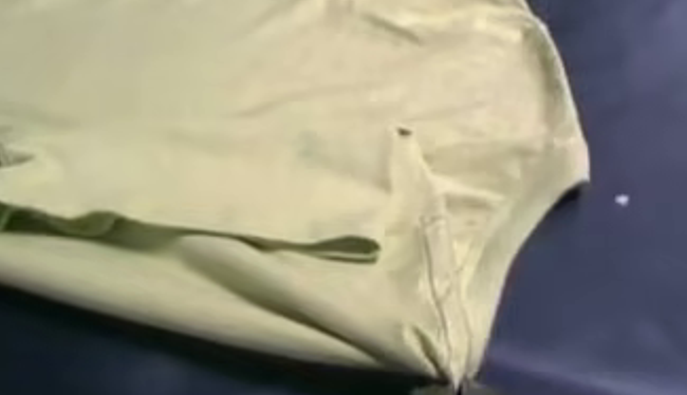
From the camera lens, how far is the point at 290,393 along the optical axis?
0.871 feet

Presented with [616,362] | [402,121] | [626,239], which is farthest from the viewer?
[402,121]

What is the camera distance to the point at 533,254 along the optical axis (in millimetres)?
284

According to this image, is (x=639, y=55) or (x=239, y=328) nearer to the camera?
(x=239, y=328)

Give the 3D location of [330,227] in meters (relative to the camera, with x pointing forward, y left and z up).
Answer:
(0.291, 0.004, -0.012)

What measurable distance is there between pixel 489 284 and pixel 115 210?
0.156 m

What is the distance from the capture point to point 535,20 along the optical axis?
0.390 metres

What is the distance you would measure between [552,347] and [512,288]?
0.098ft

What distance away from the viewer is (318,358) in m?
0.264

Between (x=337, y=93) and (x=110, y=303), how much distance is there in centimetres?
15.3

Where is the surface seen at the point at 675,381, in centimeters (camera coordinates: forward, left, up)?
(23.8, -12.1, -6.7)

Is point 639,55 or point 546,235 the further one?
point 639,55

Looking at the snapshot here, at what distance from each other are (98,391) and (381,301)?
107mm

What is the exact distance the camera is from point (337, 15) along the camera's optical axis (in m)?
0.414

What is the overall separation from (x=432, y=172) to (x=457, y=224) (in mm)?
32

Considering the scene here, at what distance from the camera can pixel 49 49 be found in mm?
405

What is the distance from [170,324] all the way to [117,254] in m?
0.042

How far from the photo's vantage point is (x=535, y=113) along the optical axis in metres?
0.343

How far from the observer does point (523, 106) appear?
1.140 ft

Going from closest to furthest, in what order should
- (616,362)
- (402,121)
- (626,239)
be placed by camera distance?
(616,362), (626,239), (402,121)

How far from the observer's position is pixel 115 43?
0.405 metres

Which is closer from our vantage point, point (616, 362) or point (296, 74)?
point (616, 362)

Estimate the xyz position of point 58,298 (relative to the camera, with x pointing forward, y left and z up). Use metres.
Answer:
(0.280, 0.109, -0.040)
